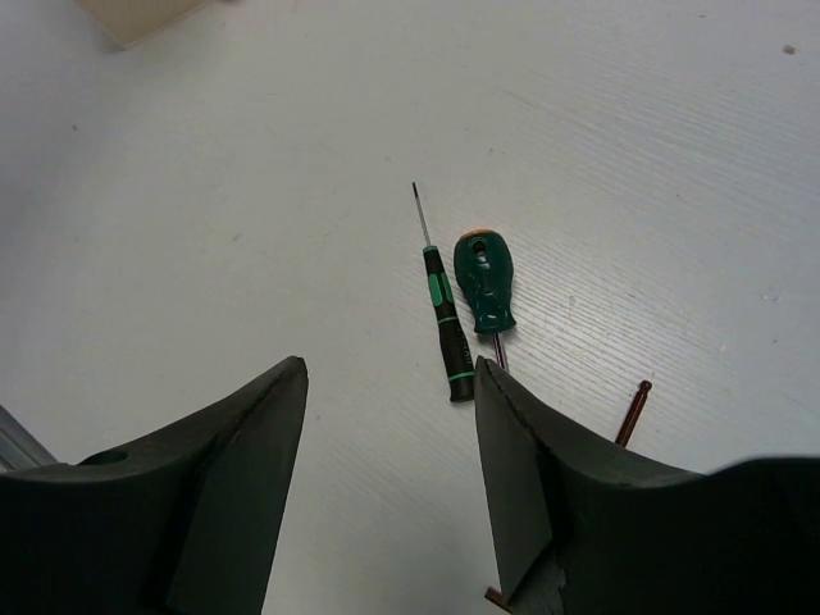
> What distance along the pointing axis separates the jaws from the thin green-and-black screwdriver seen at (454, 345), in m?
The thin green-and-black screwdriver seen at (454, 345) lies ahead of the gripper tips, along the gripper axis, by 0.090 meters.
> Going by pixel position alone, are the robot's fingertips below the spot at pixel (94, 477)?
No.
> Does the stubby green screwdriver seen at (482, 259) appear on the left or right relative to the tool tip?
Compared with the jaws, the stubby green screwdriver seen at (482, 259) is off to the right.
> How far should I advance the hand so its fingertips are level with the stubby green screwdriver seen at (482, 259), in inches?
Along the tool axis, the stubby green screwdriver seen at (482, 259) sits beyond the tool tip by 4.8 inches.
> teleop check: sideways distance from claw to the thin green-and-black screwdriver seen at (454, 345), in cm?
The lateral move that lines the hand up with the thin green-and-black screwdriver seen at (454, 345) is 3.1 centimeters right.
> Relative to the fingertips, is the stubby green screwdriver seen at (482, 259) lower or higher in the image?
The stubby green screwdriver seen at (482, 259) is higher in the image.
